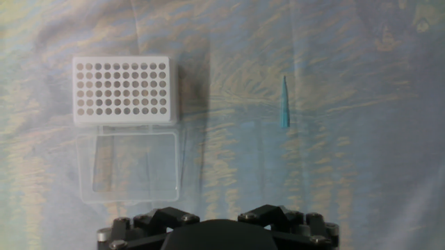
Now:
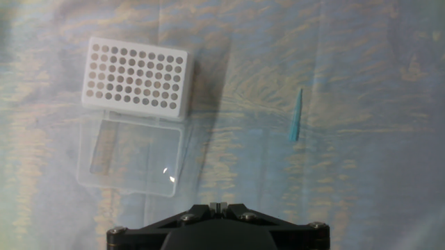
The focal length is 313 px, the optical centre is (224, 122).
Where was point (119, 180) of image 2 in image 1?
[123, 194]
